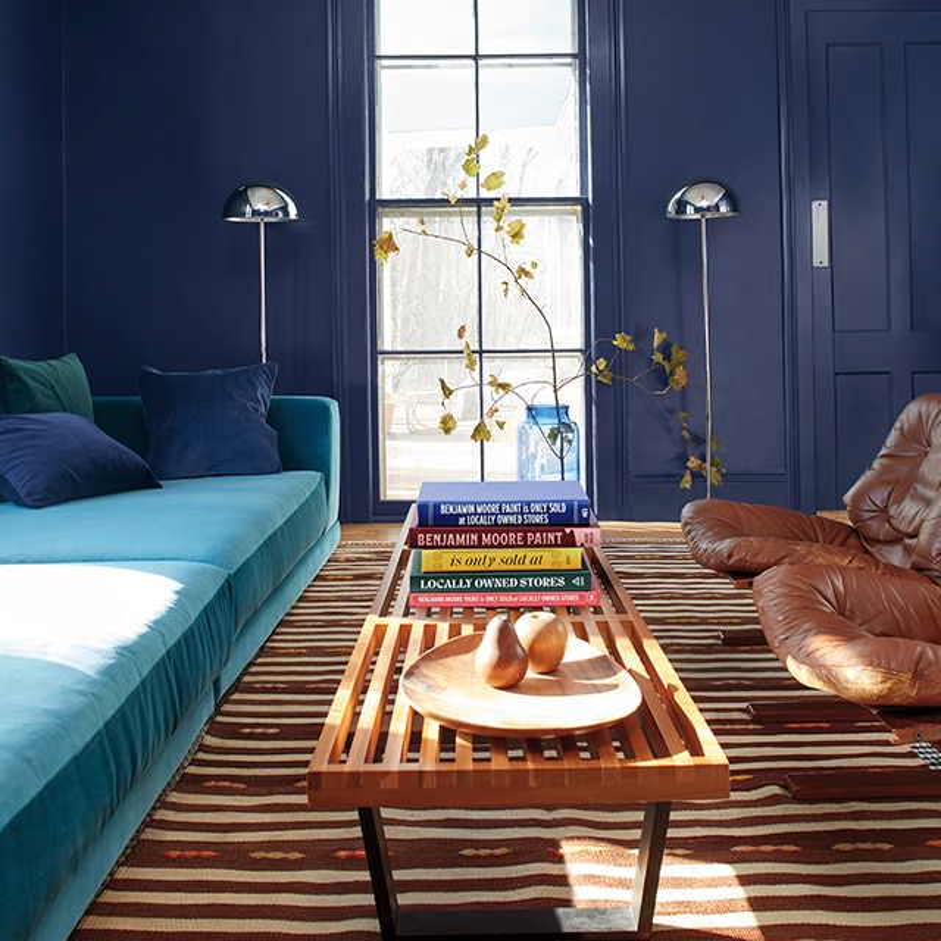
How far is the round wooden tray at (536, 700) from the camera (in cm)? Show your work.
Edges: (399, 683), (639, 686)
True size ≈ 30.7 cm
Size in the image = sqrt((639 - 399)^2 + (686 - 683)^2) = 240 px
Focal length ≈ 1050 px
Distance from the camera = focal length * true size / size in the image = 1050 * 30.7 / 240 = 134.3 cm
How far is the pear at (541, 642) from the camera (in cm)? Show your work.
Edges: (541, 611), (541, 674)
True size ≈ 8.6 cm
Size in the image = 674 - 611 = 63 px
Distance from the camera = focal length * true size / size in the image = 1050 * 8.6 / 63 = 143.3 cm
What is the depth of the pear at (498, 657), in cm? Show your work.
Edges: (501, 615), (501, 690)
True size ≈ 9.6 cm
Size in the image = 690 - 615 = 75 px
Distance from the camera = focal length * true size / size in the image = 1050 * 9.6 / 75 = 134.4 cm
